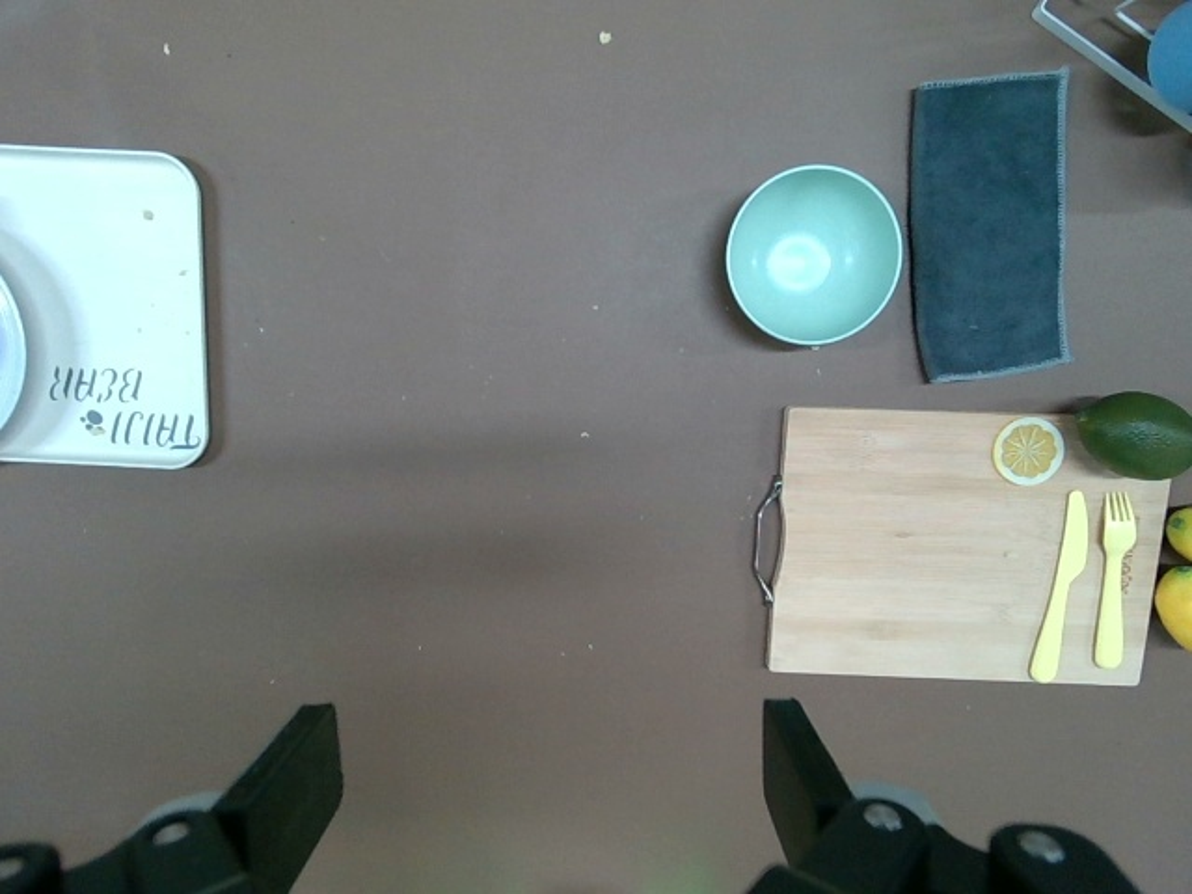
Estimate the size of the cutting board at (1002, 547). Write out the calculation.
Real span ≈ 32.4 cm
Edge pixels: (782, 536), (1156, 555)
Span in the image = √((1156 − 782)² + (555 − 536)²) = 374 px
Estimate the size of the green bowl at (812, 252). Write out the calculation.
Real span ≈ 13.2 cm
Edge pixels: (814, 166), (814, 343)
Span in the image = 343 − 166 = 177 px
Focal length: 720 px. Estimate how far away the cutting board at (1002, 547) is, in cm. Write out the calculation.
Distance from the camera = focal length × real span ÷ span in the image = 720 × 32.4 ÷ 374 = 62.4 cm
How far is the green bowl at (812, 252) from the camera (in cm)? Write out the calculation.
Distance from the camera = focal length × real span ÷ span in the image = 720 × 13.2 ÷ 177 = 53.7 cm
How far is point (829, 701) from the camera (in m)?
0.651
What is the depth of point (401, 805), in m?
0.680
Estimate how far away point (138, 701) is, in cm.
66.9
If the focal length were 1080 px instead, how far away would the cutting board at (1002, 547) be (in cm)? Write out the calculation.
Distance from the camera = focal length × real span ÷ span in the image = 1080 × 32.4 ÷ 374 = 93.6 cm
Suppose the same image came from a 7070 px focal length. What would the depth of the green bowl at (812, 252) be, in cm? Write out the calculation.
Distance from the camera = focal length × real span ÷ span in the image = 7070 × 13.2 ÷ 177 = 527.3 cm
